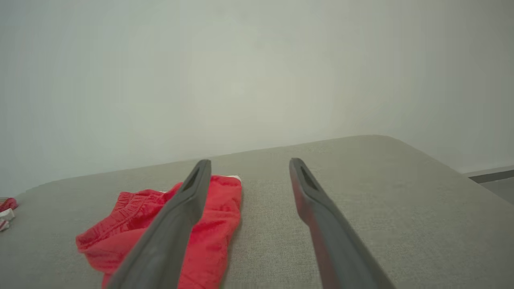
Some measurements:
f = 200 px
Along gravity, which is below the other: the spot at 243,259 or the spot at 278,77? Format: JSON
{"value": "spot at 243,259"}
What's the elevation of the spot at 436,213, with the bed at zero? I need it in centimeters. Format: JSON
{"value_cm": 0.0}
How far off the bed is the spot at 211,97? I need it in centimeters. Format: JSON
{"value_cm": 11.0}
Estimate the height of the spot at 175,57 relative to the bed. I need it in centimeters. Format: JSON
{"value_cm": 23.7}
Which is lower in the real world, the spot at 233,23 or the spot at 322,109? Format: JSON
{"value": "spot at 322,109"}
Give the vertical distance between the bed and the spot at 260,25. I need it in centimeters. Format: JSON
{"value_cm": 28.4}
